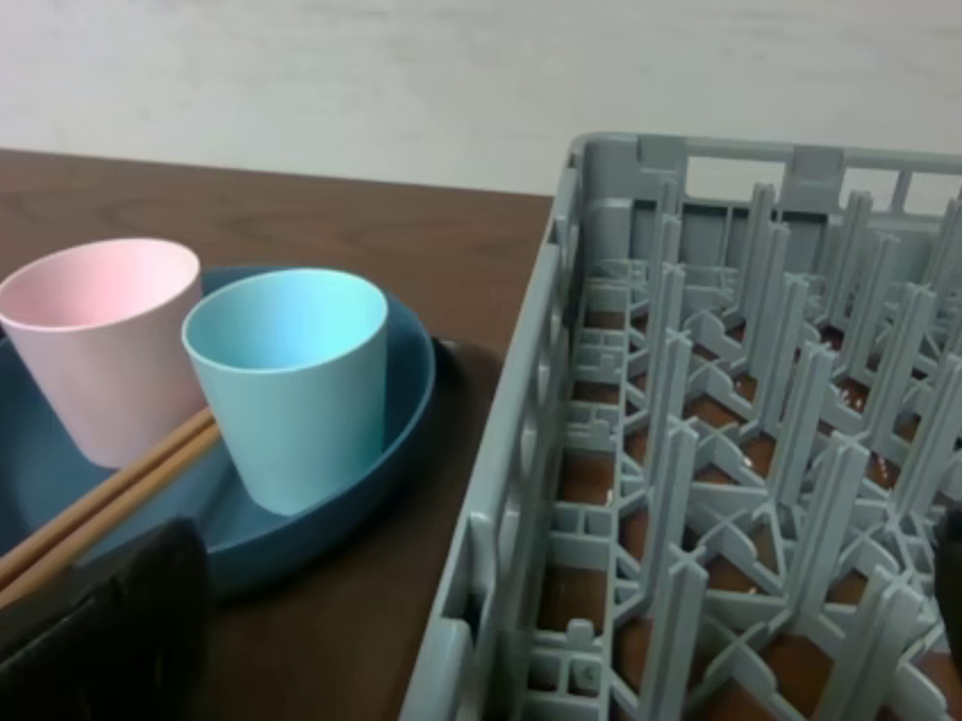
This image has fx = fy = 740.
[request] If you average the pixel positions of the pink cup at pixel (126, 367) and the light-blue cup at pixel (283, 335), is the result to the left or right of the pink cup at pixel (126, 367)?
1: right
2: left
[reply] 1
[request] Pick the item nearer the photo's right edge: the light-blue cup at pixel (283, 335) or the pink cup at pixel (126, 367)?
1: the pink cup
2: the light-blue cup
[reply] 2
